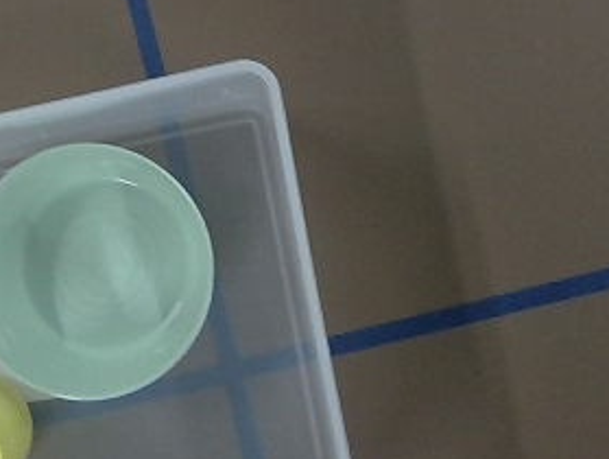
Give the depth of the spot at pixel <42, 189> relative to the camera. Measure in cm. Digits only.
50.2
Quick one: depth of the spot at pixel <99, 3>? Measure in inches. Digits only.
19.8
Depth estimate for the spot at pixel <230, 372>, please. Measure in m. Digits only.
0.512
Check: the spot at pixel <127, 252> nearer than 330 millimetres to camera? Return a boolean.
false
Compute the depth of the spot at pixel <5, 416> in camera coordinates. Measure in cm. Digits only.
46.6
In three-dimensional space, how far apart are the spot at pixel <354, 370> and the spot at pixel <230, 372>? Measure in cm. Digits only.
6.1
